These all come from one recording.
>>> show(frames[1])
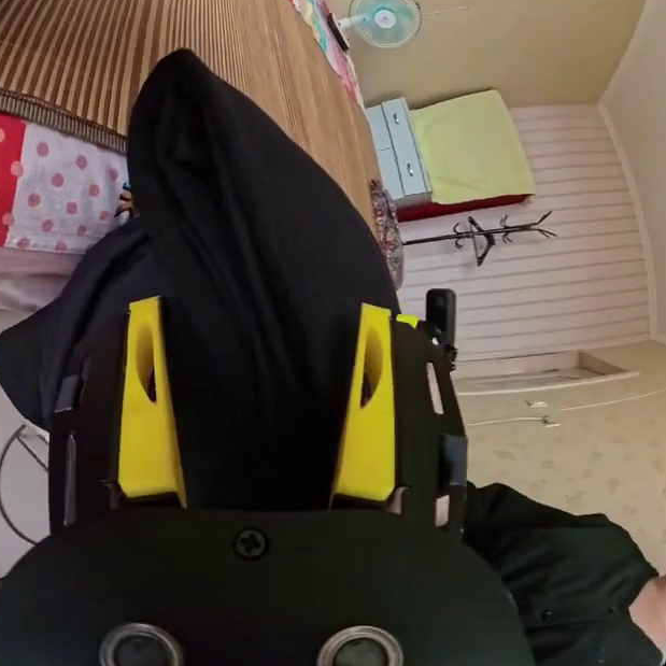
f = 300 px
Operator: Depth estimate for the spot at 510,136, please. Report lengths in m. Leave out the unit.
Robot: 1.99
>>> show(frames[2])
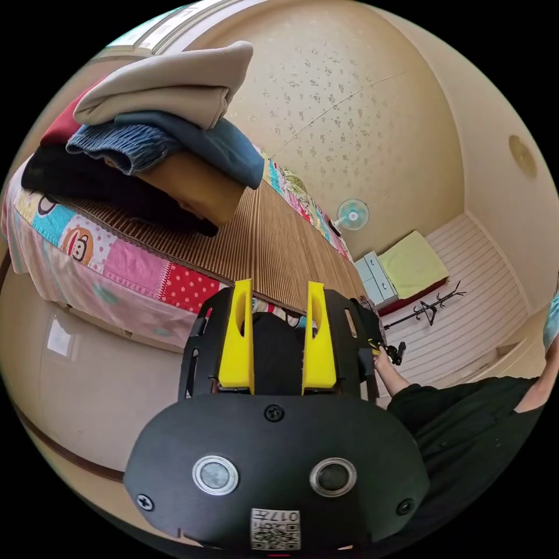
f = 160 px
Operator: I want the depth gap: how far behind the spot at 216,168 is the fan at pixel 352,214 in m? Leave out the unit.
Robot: 1.40
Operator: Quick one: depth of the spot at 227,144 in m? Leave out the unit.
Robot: 0.22
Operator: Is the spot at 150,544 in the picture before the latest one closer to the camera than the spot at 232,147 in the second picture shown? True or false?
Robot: True.
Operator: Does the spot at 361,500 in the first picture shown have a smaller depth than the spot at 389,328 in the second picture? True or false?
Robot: True.
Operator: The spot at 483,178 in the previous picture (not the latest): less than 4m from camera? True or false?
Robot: True.
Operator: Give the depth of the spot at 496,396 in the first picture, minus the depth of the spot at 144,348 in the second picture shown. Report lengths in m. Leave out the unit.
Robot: 1.17
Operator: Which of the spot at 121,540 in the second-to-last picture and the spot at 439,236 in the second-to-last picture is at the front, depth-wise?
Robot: spot at 121,540 in the second-to-last picture
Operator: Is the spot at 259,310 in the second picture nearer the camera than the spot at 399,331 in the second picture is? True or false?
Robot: True.
